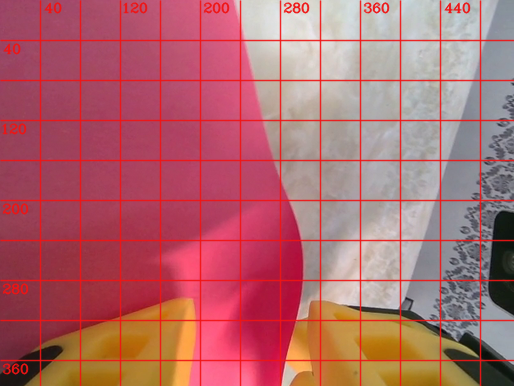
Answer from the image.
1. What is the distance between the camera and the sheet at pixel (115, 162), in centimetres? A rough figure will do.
Roughly 7 cm.
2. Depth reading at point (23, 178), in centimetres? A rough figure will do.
6 cm.
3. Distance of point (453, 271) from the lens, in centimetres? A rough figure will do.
Roughly 57 cm.
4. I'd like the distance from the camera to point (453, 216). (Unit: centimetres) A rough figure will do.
Roughly 55 cm from the viewpoint.
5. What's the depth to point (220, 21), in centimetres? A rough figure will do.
It's 9 cm away.
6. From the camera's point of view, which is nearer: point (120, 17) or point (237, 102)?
Point (120, 17).
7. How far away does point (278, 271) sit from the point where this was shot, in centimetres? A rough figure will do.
It's roughly 14 cm from the lens.
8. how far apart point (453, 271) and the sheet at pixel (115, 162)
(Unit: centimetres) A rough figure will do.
That's roughly 64 cm.
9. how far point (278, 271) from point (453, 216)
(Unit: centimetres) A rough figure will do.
It's about 52 cm.
